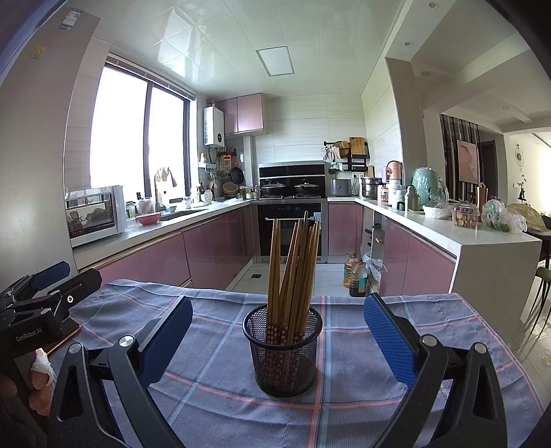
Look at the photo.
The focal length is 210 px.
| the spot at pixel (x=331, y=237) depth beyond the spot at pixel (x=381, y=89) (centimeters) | 85.3 |
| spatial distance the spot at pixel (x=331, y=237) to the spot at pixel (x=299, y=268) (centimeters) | 224.7 |
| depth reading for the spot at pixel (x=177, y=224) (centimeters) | 115.1 |
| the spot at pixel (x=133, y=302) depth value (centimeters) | 41.0 |
